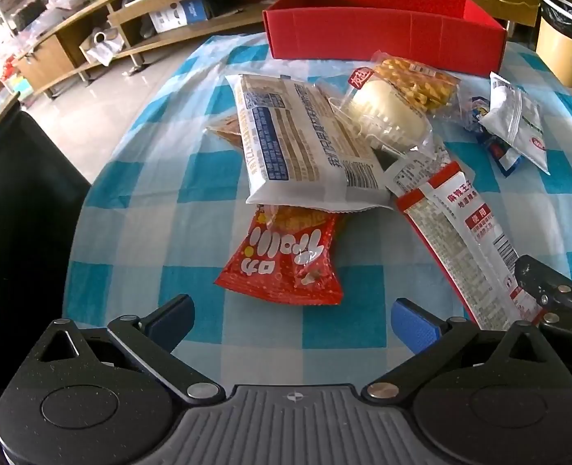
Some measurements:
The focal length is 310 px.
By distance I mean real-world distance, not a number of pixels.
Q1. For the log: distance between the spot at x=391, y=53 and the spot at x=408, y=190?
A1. About 8.1 inches.

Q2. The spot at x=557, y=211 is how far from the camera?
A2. It's about 7.6 inches away.

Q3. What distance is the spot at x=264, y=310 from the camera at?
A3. 8.1 inches.

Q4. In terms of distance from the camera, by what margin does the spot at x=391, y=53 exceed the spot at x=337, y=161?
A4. 4.4 inches.

